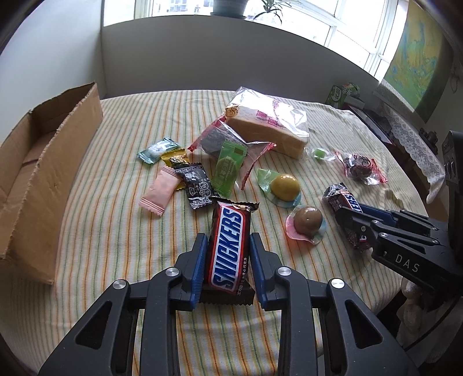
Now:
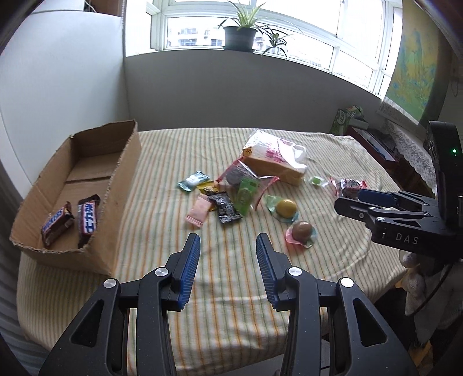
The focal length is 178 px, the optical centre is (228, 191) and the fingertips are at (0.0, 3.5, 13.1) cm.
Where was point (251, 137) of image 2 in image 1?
[237, 96]
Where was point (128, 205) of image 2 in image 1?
[76, 187]
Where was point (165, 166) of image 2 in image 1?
[126, 134]
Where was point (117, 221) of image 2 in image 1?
[57, 211]
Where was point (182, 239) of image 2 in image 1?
[135, 233]
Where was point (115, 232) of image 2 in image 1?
[54, 226]
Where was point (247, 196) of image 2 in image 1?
[230, 168]
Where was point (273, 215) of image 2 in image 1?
[267, 196]
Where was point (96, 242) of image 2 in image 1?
[17, 244]
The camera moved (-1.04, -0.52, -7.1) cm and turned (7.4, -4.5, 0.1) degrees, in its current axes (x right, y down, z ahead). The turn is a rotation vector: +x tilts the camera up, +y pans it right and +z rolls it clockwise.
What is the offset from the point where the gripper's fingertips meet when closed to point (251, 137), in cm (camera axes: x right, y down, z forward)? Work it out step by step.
Match in image 1: (237, 96)
Lens distortion: too large to triangulate
Depth by eye ~ 29.4 cm
Right of the camera ~ 4.0 cm
Down from the camera ~ -9.3 cm
Offset = (right, down, depth) - fingertips = (4.0, -9.3, 29.4) - (0.0, 3.5, 13.1) = (4.0, -12.8, 16.3) cm
If I closed now, would that point be between the fingertips? no
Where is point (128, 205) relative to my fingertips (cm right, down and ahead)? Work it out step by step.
Match in image 1: (76, 187)
Lens distortion: too large to triangulate
Depth by eye ~ 21.8 cm
Right of the camera ~ -13.7 cm
Down from the camera ~ 1.9 cm
Offset = (right, down, depth) - fingertips = (-13.7, 1.9, 21.8) - (0.0, 3.5, 13.1) = (-13.7, -1.6, 8.7) cm
If I closed now, would that point be between the fingertips? no
